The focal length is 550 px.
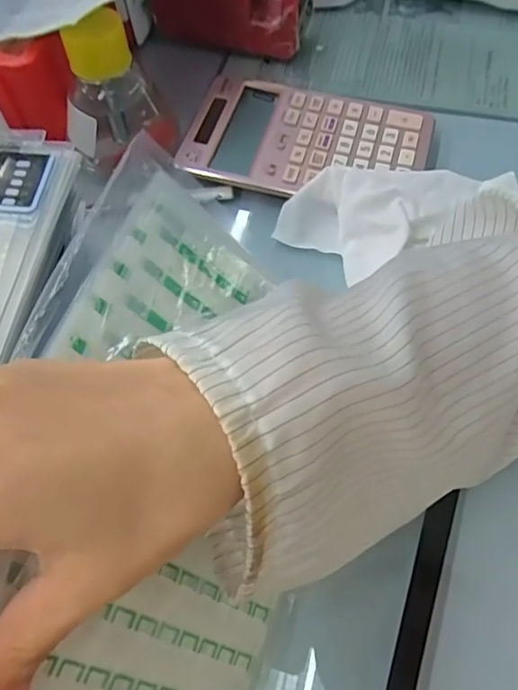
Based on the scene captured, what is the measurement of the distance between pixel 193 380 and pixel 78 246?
3.86 inches

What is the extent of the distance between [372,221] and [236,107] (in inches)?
6.32

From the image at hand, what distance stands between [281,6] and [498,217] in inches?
11.80

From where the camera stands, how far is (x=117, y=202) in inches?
10.03

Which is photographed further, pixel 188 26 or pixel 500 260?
pixel 188 26

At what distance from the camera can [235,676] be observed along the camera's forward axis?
248 mm

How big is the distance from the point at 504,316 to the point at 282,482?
4.96 inches

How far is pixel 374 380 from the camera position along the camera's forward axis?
0.600 feet

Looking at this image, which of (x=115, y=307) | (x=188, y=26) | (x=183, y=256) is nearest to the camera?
(x=115, y=307)

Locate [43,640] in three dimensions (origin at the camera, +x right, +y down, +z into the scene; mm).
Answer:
(-64, 87, 163)

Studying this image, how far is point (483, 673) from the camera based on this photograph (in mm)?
357

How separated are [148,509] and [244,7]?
435 mm

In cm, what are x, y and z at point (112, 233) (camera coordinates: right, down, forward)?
(-6.6, -5.0, 24.9)

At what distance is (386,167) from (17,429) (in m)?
0.32

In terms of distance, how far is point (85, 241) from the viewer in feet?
0.78

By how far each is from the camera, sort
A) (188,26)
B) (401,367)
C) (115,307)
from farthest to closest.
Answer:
(188,26) > (115,307) > (401,367)

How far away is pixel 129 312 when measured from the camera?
0.25 metres

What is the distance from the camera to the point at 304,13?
0.46m

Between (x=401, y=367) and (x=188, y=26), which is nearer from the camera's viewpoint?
(x=401, y=367)

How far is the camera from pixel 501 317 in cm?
23.2

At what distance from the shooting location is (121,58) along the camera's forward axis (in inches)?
14.29

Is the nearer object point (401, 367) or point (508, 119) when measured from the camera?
point (401, 367)

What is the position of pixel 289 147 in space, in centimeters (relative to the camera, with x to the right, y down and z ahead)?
(2.2, -14.3, 40.2)
